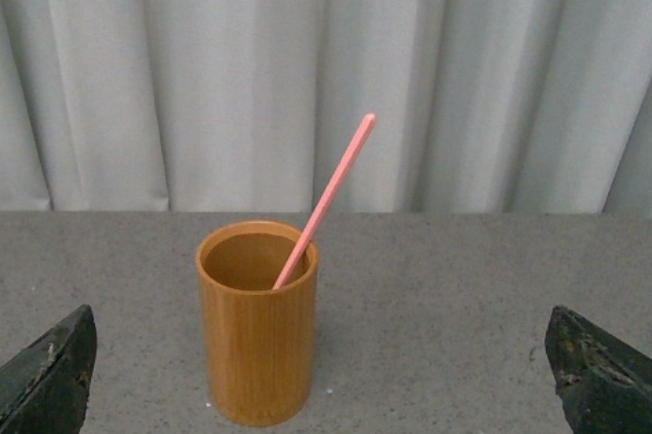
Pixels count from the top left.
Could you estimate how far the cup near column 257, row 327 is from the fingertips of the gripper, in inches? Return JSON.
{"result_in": 10}
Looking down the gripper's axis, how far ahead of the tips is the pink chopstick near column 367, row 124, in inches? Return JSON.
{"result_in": 10}
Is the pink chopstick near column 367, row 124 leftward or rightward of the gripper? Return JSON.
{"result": "right"}
